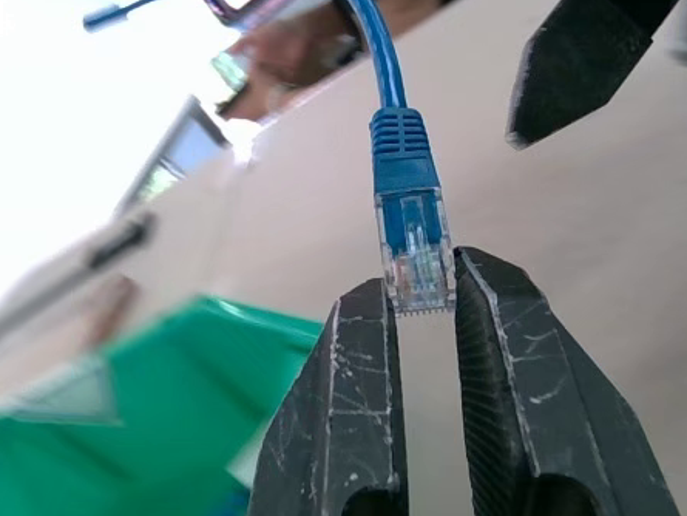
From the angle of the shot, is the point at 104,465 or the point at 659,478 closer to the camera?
the point at 659,478

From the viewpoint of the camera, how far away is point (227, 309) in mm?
235

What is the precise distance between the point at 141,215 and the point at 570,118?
0.609 meters

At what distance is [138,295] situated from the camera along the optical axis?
0.517 meters

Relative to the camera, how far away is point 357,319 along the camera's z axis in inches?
2.99

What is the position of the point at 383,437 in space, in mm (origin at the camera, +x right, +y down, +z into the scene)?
(4, 18, 60)

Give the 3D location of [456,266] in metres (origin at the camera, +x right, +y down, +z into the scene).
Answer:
(0.018, 0.001, 0.094)

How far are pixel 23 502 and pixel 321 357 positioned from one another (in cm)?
26.3

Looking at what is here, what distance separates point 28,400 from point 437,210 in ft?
0.788

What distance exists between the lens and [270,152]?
0.571 m

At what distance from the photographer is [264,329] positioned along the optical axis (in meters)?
0.233

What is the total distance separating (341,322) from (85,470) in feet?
0.868

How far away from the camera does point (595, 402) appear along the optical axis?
63 millimetres

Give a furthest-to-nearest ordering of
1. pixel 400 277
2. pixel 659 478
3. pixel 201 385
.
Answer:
pixel 201 385 → pixel 400 277 → pixel 659 478

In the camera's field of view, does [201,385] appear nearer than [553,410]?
No

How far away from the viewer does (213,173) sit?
2.099 ft

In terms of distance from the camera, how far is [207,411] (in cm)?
26.5

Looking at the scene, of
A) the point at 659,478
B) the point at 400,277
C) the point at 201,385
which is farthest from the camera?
the point at 201,385

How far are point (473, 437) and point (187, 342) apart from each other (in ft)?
0.618

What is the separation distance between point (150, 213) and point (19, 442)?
1.396ft

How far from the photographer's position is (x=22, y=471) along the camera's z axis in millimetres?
279

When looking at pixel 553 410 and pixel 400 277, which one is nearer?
pixel 553 410

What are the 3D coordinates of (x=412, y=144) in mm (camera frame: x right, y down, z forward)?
(13, -21, 112)
